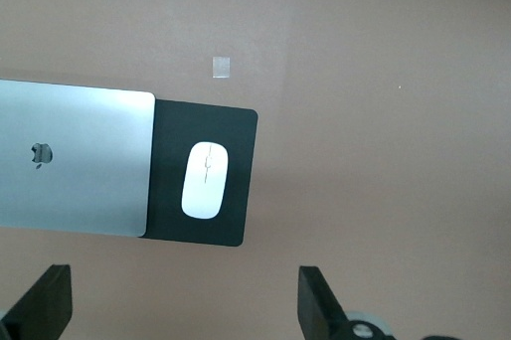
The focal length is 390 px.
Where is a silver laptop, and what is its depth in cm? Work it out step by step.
Position in the image: (33, 155)
Edges: (36, 226), (47, 83)
Apparent size = sqrt((47 - 36)**2 + (226 - 83)**2) = 143 px
True size ~ 20.8 cm
Distance from the camera = focal length * true size / apparent size = 390 * 20.8 / 143 = 56.7 cm
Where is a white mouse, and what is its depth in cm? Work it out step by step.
Position in the image: (205, 175)
Edges: (198, 218), (211, 143)
Apparent size = sqrt((211 - 198)**2 + (218 - 143)**2) = 76 px
True size ~ 11.4 cm
Distance from the camera = focal length * true size / apparent size = 390 * 11.4 / 76 = 58.5 cm
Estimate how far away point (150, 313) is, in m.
0.584
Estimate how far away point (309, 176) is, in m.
0.572
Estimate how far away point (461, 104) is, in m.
0.569
